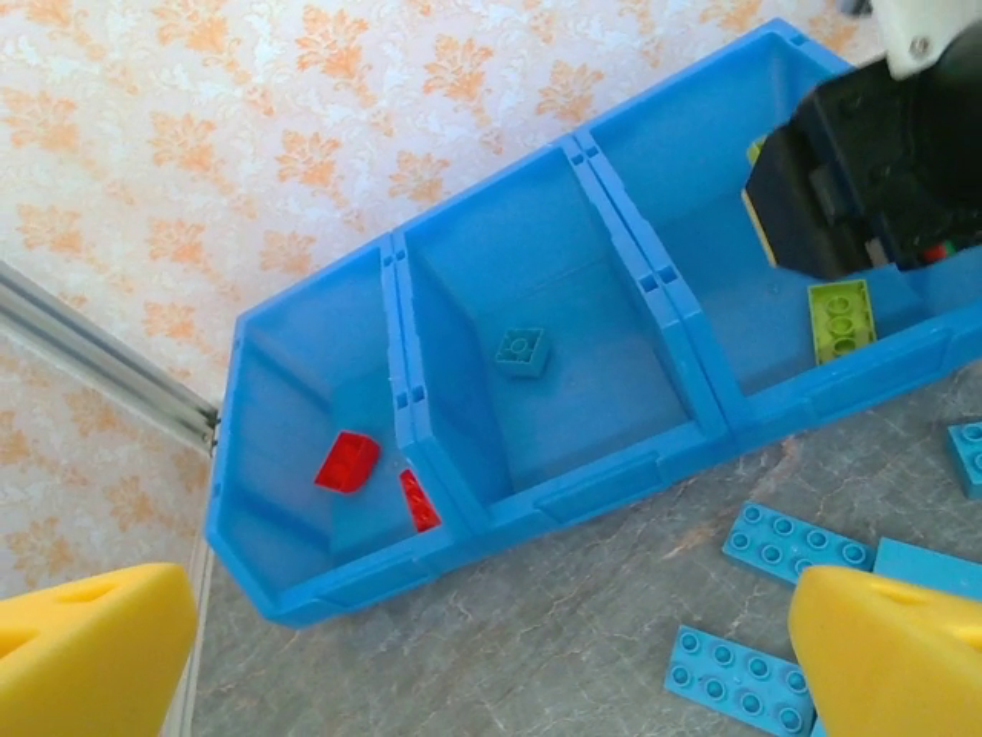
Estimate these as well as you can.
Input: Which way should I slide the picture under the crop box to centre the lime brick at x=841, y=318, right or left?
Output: left
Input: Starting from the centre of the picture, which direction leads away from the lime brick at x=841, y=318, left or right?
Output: left
